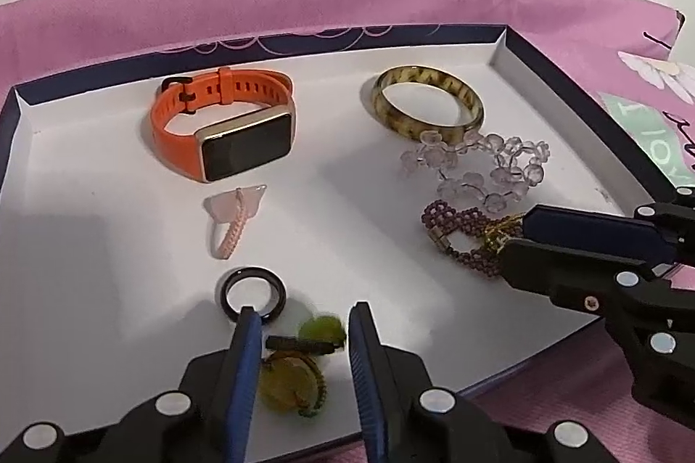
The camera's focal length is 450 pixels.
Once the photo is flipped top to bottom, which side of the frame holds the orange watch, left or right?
Left
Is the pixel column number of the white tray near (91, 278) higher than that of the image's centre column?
No
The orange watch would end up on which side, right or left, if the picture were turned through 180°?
Right
